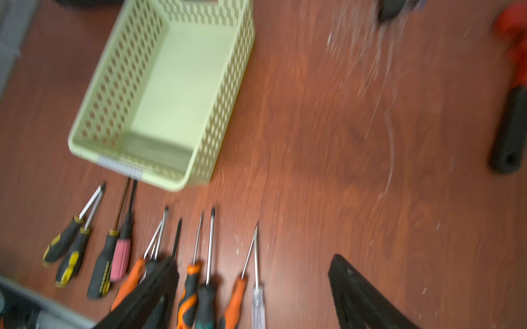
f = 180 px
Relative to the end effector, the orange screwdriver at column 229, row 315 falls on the left.
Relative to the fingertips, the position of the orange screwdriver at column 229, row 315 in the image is lower.
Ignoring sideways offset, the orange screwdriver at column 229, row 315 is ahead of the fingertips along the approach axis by 0.075 m.
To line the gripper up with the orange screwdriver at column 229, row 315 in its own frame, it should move 0.038 m left and 0.199 m down.
